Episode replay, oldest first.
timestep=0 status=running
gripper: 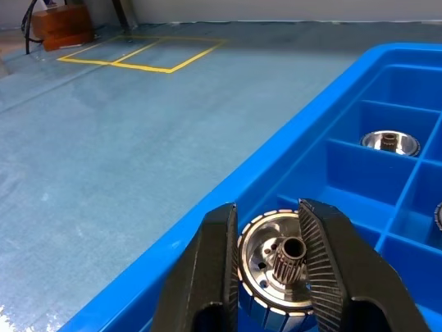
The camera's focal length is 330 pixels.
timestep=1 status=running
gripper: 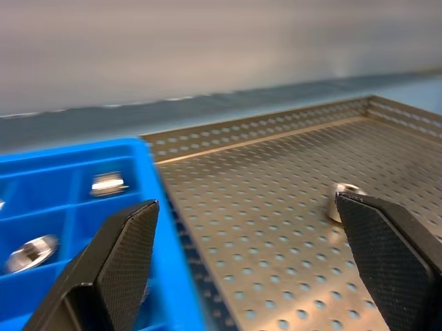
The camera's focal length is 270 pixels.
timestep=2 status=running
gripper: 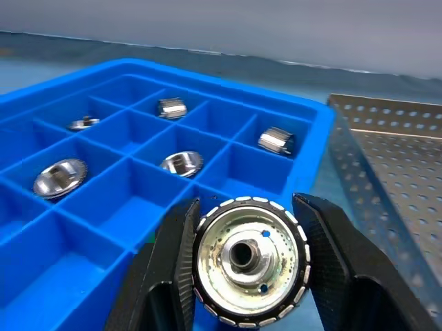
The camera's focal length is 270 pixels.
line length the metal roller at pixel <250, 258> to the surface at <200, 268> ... 0.6 in
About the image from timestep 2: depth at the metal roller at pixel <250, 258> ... 3.3 in
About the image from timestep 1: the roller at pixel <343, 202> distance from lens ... 3.9 in
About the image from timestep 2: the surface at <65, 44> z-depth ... 20.4 in
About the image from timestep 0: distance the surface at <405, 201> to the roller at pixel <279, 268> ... 3.5 in
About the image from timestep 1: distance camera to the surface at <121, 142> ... 10.2 in
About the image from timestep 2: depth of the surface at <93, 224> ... 7.4 in
